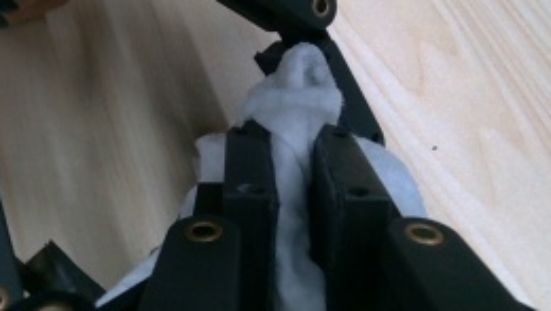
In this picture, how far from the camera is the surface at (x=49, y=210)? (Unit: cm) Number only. 12.4
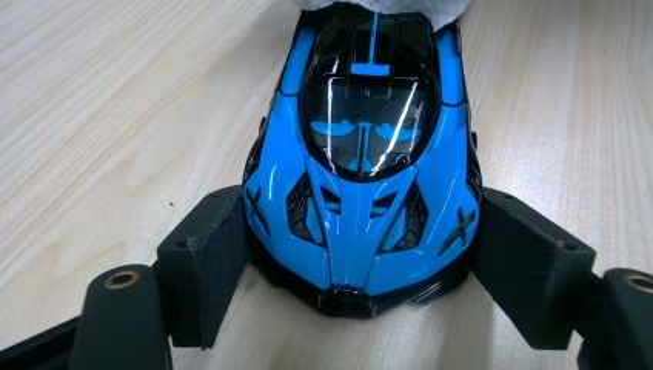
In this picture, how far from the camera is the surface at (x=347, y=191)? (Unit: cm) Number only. 8.3
